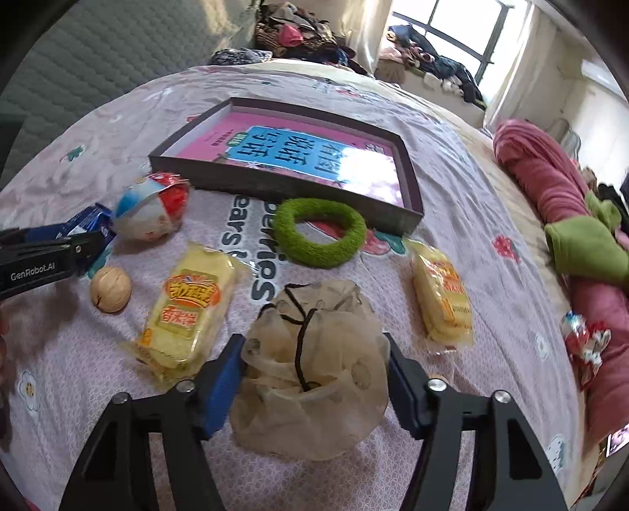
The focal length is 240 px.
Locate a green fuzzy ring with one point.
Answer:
[319, 232]

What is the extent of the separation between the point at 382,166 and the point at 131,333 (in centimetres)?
34.5

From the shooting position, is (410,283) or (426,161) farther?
(426,161)

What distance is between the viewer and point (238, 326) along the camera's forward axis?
0.140 m

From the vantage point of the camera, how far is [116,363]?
107 millimetres

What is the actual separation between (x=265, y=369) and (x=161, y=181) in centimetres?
15.4

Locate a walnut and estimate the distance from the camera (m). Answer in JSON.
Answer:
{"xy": [110, 289], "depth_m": 0.118}

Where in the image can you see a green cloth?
(570, 220)

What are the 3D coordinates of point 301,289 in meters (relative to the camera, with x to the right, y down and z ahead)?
(-0.005, 0.007, 0.113)

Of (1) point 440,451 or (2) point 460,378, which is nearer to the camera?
(1) point 440,451

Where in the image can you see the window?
(466, 25)

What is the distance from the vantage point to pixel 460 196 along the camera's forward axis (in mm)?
324

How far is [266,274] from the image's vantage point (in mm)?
171

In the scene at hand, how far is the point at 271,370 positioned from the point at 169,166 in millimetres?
231

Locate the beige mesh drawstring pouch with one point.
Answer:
(311, 374)

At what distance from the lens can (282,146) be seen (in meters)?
0.287

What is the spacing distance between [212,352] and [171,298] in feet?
0.125

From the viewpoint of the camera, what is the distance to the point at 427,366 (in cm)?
14.7

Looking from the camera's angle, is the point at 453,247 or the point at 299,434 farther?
the point at 453,247

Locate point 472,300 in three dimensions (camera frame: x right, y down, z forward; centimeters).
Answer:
(15.4, 2.5, 19.6)

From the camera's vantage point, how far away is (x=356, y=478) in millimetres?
97

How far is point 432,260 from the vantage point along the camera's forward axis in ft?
0.588
